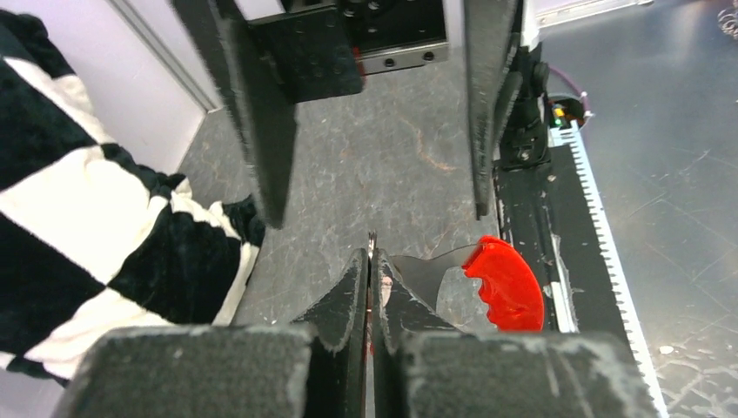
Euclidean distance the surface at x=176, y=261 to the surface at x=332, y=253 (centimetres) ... 21.9
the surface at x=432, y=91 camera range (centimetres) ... 73.9
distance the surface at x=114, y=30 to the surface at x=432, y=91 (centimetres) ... 69.6
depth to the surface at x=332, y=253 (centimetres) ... 59.0
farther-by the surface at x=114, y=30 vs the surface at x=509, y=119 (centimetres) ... 21.8
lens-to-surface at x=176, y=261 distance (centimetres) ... 49.7
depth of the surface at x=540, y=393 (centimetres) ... 3.0
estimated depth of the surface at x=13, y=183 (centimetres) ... 42.6
